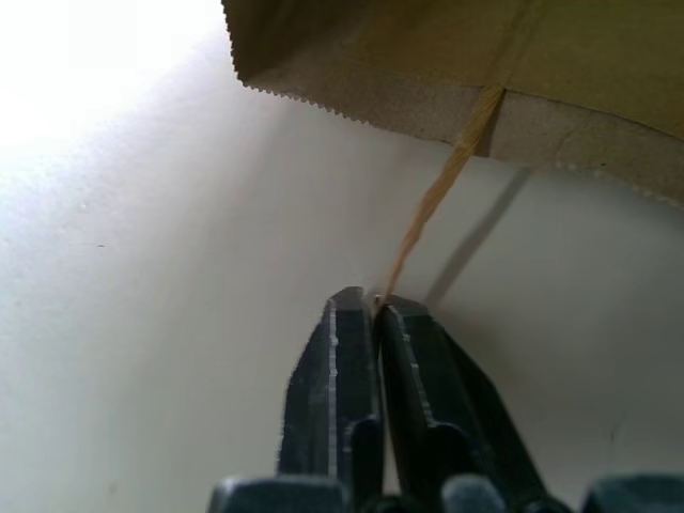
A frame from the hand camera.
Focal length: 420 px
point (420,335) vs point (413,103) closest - point (420,335)
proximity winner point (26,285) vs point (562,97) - point (562,97)
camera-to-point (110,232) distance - 13.4 cm
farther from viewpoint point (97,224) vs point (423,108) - point (97,224)
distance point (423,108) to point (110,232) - 10.3 cm
